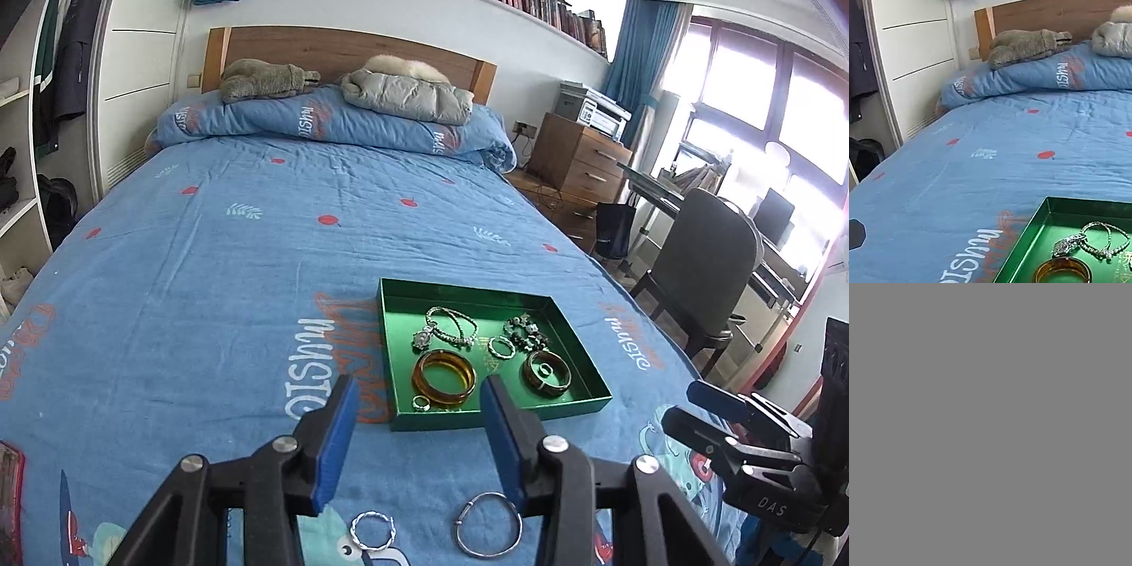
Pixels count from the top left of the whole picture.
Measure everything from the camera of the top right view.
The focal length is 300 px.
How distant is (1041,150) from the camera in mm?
752

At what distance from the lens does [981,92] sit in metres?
1.479

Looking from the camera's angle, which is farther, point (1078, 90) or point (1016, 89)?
point (1016, 89)

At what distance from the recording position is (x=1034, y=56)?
139.6cm

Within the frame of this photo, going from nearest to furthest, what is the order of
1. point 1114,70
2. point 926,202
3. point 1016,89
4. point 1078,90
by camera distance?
1. point 926,202
2. point 1114,70
3. point 1078,90
4. point 1016,89

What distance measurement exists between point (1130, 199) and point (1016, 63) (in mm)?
1082

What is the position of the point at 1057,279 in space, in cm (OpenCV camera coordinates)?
(8.1, 17.2, 34.1)

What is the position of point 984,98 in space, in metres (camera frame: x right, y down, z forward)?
(-0.035, -0.218, 1.522)

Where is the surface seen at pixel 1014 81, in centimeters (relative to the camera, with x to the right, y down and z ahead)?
(10.0, -28.5, 141.9)

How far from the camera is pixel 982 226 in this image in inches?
19.77

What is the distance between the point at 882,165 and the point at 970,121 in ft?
1.234

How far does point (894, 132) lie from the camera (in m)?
1.638

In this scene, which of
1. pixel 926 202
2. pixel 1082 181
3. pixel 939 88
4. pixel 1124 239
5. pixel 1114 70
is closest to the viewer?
pixel 1124 239

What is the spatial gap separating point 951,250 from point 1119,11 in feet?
4.452

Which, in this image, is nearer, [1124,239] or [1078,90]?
[1124,239]

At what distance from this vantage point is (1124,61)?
119.2cm

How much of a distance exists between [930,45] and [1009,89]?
755mm

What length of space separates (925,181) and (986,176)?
0.175 m

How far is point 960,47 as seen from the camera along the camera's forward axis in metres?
2.097

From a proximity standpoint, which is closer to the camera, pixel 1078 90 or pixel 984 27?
pixel 1078 90

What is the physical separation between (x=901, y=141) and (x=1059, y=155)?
3.804 feet

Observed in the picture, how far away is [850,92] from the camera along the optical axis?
4.589 ft

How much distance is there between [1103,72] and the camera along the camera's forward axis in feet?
4.008
